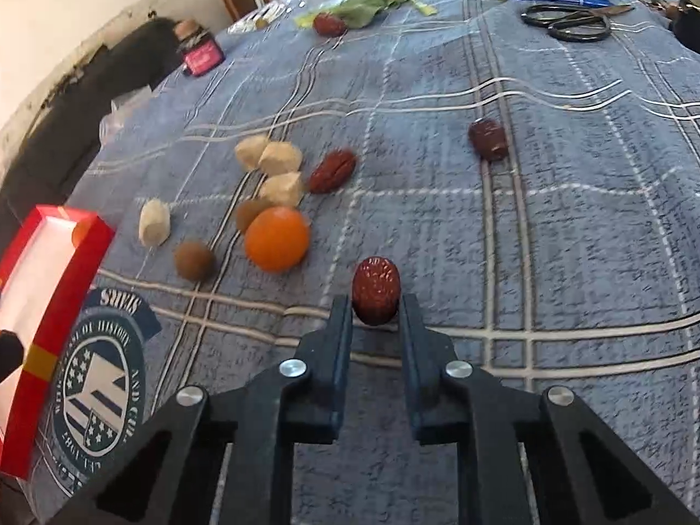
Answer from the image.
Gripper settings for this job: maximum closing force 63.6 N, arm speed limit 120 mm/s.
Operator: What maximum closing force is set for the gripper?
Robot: 63.6 N
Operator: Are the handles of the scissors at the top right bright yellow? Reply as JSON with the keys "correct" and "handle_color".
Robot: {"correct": false, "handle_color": "black"}
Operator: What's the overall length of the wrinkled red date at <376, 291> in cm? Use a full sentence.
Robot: Tip to tip, the wrinkled red date at <376, 291> measures about 2.6 cm.
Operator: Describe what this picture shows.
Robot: A dark two-fingered gripper is at a wrinkled reddish-brown item above a blue cloth with pale lines, where small food-like items, scissors and a red-edged box also lie.
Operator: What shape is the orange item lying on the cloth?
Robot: It is round, like a ball.
